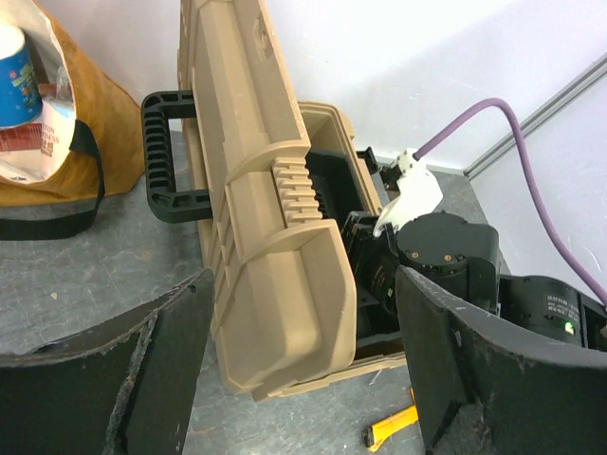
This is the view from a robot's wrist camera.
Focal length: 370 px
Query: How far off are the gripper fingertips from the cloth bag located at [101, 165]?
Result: approximately 36.8 centimetres
